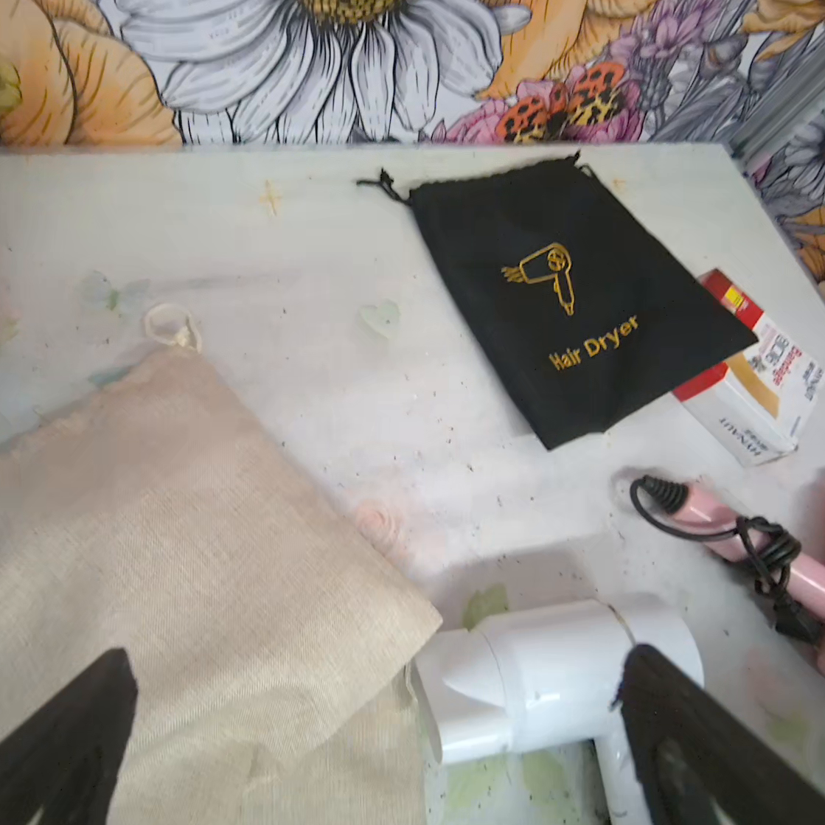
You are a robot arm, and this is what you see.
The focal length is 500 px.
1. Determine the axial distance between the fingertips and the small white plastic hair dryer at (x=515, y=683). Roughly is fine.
12 cm.
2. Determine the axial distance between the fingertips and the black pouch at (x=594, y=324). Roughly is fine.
35 cm.
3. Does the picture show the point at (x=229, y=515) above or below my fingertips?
Above.
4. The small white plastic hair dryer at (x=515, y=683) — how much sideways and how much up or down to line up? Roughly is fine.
Right by 7 cm, then down by 17 cm.
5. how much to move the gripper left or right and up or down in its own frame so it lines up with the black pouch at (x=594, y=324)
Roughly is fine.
Right by 18 cm, then down by 5 cm.
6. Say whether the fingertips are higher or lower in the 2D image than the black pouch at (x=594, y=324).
Lower.
